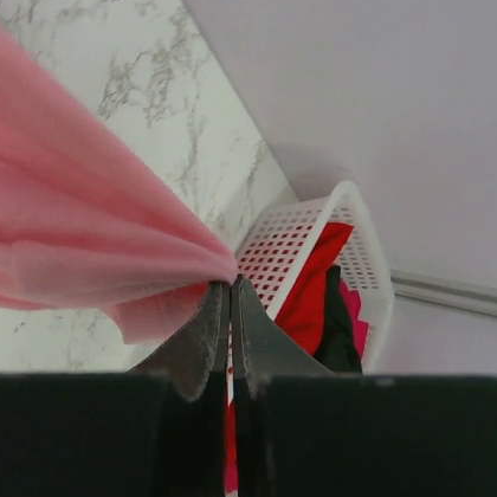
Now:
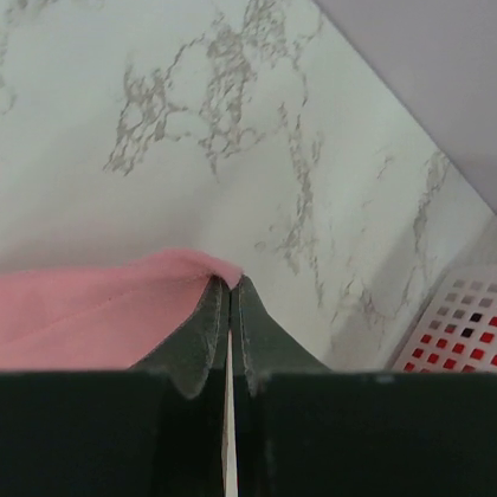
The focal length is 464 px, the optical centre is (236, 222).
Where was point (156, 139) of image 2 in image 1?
[123, 102]
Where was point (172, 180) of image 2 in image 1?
[128, 127]
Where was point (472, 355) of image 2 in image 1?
[277, 245]
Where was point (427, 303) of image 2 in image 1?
[253, 227]
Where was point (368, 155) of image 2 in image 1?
[227, 134]
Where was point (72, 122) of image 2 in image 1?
[82, 84]
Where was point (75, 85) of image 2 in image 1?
[86, 63]
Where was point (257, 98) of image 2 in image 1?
[174, 90]
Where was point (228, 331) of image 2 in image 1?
on the gripper
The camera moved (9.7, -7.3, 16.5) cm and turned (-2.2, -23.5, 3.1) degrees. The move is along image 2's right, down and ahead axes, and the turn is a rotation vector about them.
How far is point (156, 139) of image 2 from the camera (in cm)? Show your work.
Same point in image 1: (123, 102)
Lens distortion: small
With the camera's turn undone = (123, 102) rotated by (2.2, 23.5, -3.1) degrees = (309, 86)
Shift in x = 309 - 156 = 153 px
Pixels from centre = 309 - 236 = 73 px
Depth = (focal length * move right - pixels from centre * move ahead) / shift = (464 * 9.7 - 73 * 16.5) / 153 = (4500.8 - 1204.5) / 153 = 3296.3 / 153 = 21.5 cm
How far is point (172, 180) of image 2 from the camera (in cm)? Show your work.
Same point in image 1: (128, 127)
Lens distortion: small
With the camera's turn undone = (128, 127) rotated by (2.2, 23.5, -3.1) degrees = (315, 110)
Shift in x = 315 - 172 = 143 px
Pixels from centre = 315 - 236 = 79 px
Depth = (focal length * move right - pixels from centre * move ahead) / shift = (464 * 9.7 - 79 * 16.5) / 143 = (4500.8 - 1303.5) / 143 = 3197.3 / 143 = 22.4 cm
